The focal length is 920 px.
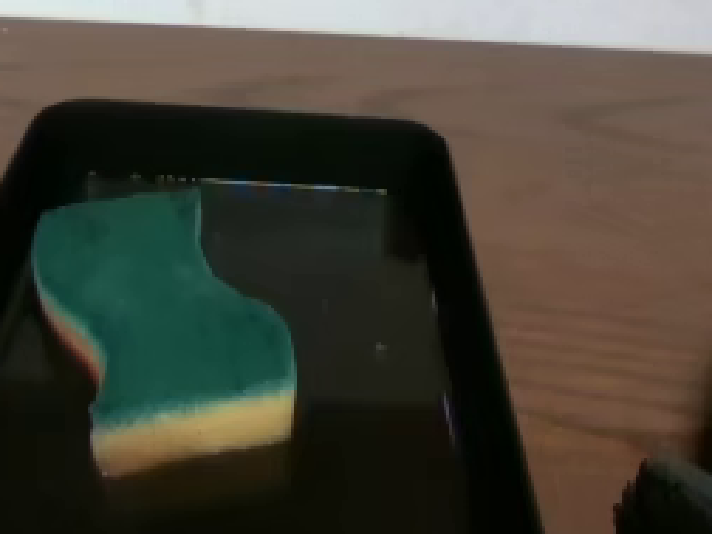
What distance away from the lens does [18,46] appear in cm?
54.5

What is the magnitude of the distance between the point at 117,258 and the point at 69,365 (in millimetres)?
43

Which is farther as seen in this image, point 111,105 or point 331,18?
point 331,18

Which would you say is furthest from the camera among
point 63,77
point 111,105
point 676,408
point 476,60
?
point 476,60

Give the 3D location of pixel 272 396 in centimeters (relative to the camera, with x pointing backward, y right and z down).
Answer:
(-29.8, -2.8, 4.1)

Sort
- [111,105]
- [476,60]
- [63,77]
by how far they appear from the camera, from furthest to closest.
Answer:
[476,60] → [63,77] → [111,105]

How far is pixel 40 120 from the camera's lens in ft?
1.291

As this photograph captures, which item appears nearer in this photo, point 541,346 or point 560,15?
point 541,346

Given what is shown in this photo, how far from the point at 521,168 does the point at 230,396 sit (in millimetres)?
249

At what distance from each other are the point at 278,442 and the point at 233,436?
1.7 centimetres

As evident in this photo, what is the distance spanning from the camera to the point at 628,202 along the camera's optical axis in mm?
474

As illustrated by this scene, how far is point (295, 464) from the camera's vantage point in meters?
0.312

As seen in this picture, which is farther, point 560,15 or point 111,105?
point 560,15

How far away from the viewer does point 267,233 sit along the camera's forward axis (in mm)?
410

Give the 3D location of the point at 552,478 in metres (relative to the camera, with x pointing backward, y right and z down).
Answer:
(-0.325, 0.063, 0.069)

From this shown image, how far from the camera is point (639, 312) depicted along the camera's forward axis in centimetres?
40.3

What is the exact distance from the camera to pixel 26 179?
1.234ft

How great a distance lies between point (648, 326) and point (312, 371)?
0.143 metres

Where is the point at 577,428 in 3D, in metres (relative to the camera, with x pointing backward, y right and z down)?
(-0.346, 0.076, 0.055)

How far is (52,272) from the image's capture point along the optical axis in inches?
12.93

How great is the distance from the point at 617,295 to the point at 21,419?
248 mm

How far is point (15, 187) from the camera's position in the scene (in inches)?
14.18

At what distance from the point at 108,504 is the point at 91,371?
0.048 m
